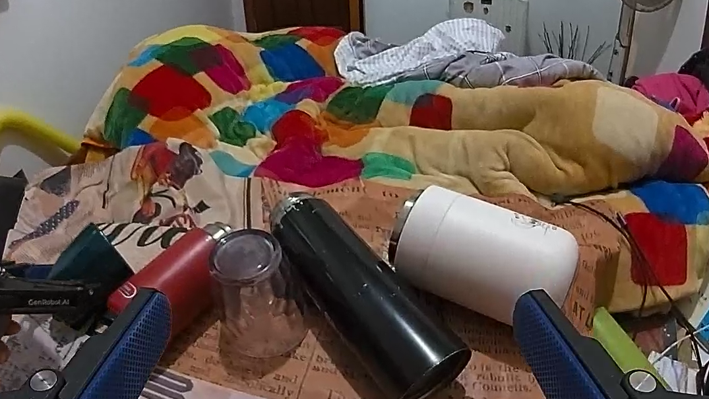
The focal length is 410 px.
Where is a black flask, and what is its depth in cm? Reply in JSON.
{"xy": [367, 298], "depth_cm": 25.5}
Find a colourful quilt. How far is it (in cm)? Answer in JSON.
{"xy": [351, 120], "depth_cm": 77.1}
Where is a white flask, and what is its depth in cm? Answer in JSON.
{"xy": [483, 249], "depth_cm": 26.3}
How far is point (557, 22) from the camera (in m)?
1.735
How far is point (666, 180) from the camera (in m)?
0.514
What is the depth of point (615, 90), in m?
0.543
